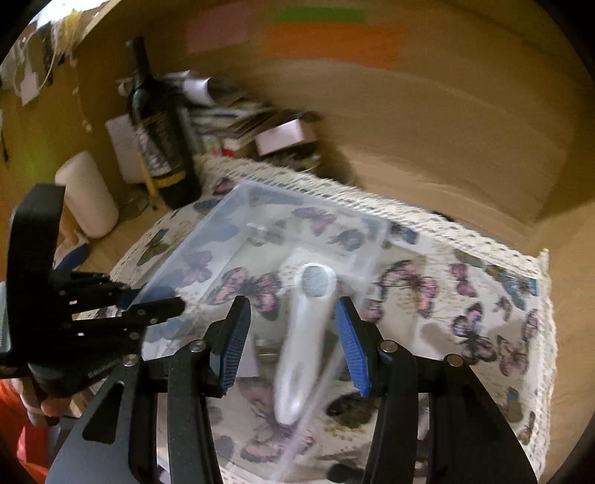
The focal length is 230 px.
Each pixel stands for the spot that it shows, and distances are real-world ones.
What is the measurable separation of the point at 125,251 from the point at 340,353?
332 millimetres

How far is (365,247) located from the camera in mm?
278

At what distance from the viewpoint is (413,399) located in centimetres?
4.6

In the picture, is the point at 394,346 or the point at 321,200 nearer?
the point at 394,346

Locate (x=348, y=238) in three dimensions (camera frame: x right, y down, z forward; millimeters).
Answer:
(71, -11, 286)

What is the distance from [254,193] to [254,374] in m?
0.191

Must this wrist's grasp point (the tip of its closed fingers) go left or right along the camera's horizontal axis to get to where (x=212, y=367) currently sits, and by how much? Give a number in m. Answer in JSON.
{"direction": "left", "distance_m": 0.028}

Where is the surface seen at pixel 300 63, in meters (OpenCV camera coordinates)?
(0.013, -0.283, 0.271)

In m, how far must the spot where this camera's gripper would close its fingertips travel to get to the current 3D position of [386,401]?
0.085

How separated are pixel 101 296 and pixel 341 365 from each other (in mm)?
225

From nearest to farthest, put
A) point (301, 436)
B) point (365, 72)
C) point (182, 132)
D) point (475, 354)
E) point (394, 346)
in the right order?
point (394, 346)
point (301, 436)
point (475, 354)
point (365, 72)
point (182, 132)

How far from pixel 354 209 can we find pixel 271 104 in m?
0.232

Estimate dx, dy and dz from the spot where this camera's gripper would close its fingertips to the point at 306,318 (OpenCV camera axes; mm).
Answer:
(11, 26, 61)

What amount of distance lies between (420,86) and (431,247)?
0.751 ft

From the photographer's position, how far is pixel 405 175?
0.335 meters

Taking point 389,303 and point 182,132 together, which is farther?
point 182,132

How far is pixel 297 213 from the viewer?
1.016 ft

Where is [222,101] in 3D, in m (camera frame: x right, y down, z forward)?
(-0.113, -0.235, 0.305)

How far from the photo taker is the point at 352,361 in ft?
0.251

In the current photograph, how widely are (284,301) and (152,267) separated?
179 millimetres

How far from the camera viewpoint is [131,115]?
0.226m

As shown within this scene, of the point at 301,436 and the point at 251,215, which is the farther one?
the point at 251,215

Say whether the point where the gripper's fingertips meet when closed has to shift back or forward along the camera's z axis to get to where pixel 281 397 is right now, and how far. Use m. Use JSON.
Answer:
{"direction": "forward", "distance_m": 0.027}

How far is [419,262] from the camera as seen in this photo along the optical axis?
261 mm

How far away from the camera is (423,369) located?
0.201ft

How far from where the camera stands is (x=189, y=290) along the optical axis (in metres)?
0.240

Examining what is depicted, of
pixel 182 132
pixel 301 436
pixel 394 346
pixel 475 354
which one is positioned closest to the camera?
pixel 394 346
